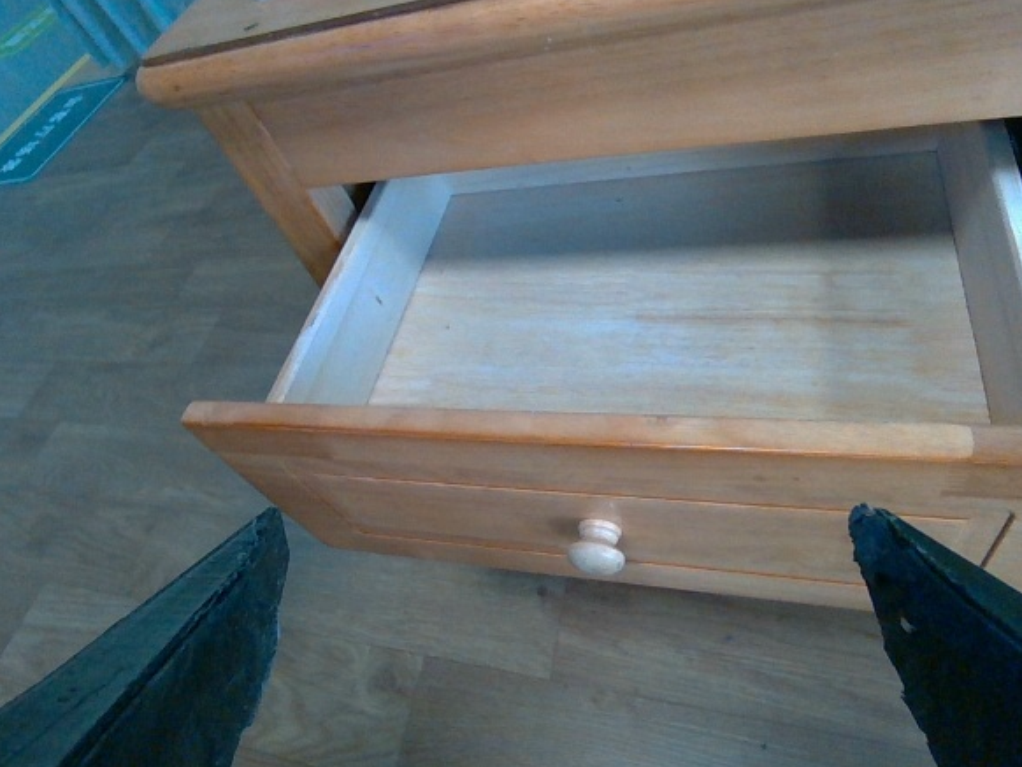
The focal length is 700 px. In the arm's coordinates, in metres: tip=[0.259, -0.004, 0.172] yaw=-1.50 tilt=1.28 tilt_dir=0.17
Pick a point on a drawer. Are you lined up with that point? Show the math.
Drawer: pixel (643, 441)
Spot straight below the gripper: below the image
Error right in the image ≈ 0.005 m
Error up in the image ≈ 0.095 m
Image right, in the arm's axes = (cos(yaw), sin(yaw)) = (cos(-1.50), sin(-1.50)) = (0.071, -0.997)
Image up, in the arm's axes = (-sin(yaw), cos(yaw)) = (0.997, 0.071)
Move = error right * image right + error up * image up = 0.005 * (0.071, -0.997) + 0.095 * (0.997, 0.071) = (0.095, 0.002) m
New position = tip + move = (0.259, -0.004) + (0.095, 0.002) = (0.354, -0.002) m
Distance to move = sqrt(0.095^2 + 0.002^2) = 0.095 m
Lined up (within 0.02 m)? 0.095 >= 0.02, so no
